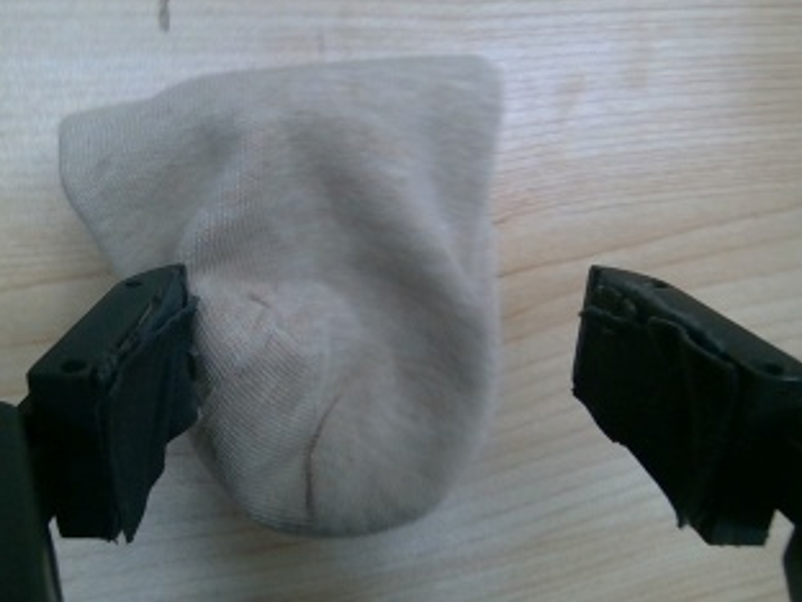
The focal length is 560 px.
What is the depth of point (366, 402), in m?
0.096
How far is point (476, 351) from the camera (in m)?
0.096
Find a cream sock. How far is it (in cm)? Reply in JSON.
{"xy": [312, 266], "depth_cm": 9.3}
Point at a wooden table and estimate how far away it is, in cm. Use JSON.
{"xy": [682, 140], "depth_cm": 14.5}
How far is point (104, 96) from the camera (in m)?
0.121
